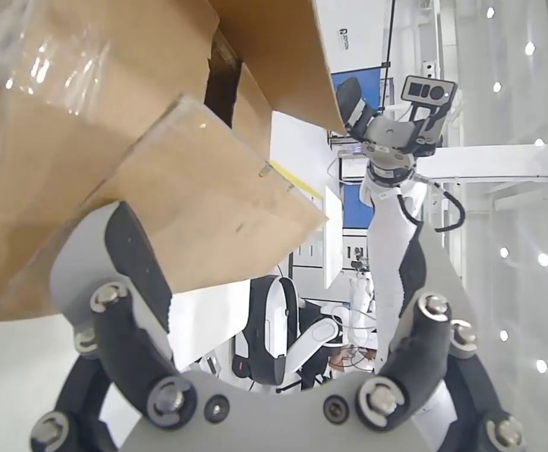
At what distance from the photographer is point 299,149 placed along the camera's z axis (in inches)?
141.62

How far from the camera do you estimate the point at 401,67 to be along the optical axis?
5.354m

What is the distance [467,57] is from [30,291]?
7.583 metres

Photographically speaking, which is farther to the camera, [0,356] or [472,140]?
[472,140]

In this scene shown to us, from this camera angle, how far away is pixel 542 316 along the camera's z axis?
501.3 cm

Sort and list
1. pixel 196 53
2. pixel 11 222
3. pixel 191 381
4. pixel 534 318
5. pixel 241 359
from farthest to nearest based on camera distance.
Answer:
pixel 534 318, pixel 241 359, pixel 196 53, pixel 11 222, pixel 191 381

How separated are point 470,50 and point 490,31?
19.13 inches

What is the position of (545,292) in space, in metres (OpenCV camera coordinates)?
(4.990, 1.250, 4.935)

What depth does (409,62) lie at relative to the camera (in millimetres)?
5319

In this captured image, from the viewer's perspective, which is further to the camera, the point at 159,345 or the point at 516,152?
the point at 516,152

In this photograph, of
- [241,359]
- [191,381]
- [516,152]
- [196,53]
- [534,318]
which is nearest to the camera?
[191,381]

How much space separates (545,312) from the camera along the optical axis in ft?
16.252

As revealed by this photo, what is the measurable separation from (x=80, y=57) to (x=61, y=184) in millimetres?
64

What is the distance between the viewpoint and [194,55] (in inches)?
8.30

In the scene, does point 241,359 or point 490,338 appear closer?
point 241,359

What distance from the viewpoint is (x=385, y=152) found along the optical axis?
14.13 inches

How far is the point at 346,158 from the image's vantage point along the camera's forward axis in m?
6.351

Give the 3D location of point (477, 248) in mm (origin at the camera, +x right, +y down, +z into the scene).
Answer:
(4397, 504, 5995)

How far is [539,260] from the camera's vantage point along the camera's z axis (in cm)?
502.2

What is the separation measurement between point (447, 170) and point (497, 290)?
2.975 metres

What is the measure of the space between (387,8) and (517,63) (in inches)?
158.49

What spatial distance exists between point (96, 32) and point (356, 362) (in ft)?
8.543

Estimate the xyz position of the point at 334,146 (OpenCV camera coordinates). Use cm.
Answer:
(127.5, -168.1, 588.4)
